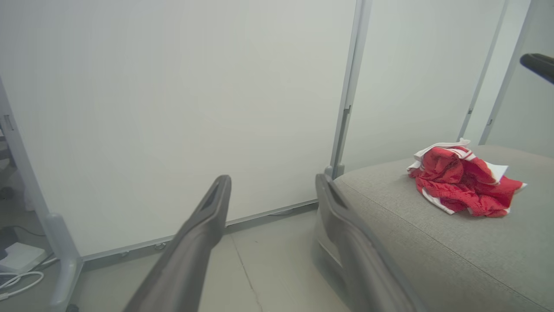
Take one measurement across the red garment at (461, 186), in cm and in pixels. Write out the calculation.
True span ~ 13.1 cm
Opposite edges: (450, 213), (475, 156)
Span in pixels = sqrt((475 - 450)**2 + (213 - 156)**2) = 62 px
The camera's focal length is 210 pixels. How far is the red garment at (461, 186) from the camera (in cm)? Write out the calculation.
Distance = focal length * true span / span in pixels = 210 * 13.1 / 62 = 44.4 cm
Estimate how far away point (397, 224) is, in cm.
44.5
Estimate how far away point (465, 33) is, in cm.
100.5
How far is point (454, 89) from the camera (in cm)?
114.2
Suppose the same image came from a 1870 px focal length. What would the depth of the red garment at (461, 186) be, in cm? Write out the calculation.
Distance = focal length * true span / span in pixels = 1870 * 13.1 / 62 = 395.1 cm
